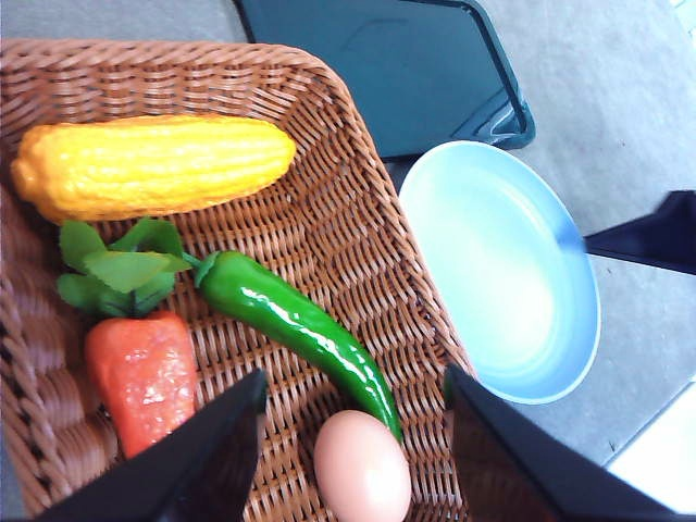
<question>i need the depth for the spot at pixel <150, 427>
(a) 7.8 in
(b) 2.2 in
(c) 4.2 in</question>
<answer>(a) 7.8 in</answer>
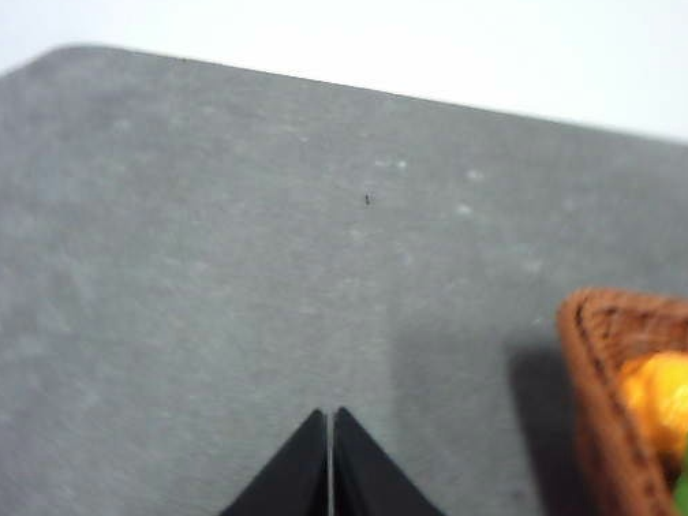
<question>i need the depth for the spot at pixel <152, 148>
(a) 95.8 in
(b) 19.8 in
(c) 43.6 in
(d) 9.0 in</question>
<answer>(b) 19.8 in</answer>
